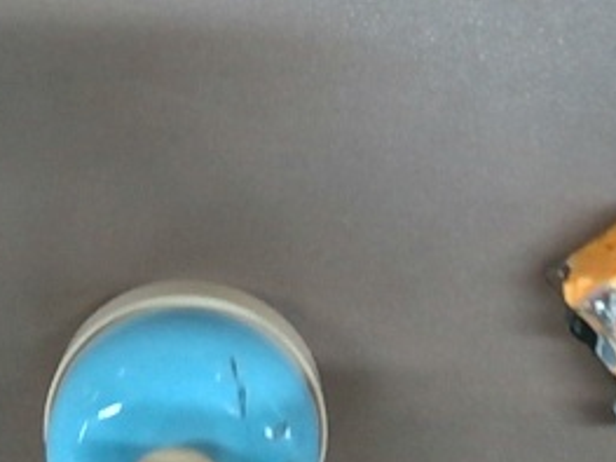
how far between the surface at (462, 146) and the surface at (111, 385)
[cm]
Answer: 9.2 centimeters
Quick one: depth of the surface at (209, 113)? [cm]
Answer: 20.0 centimeters
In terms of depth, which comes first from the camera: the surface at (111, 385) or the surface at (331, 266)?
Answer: the surface at (111, 385)
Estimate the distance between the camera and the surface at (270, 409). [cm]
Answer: 18.3 centimeters
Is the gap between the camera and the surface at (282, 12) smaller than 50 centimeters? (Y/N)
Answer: Y
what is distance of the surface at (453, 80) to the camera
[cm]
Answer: 20.0 centimeters
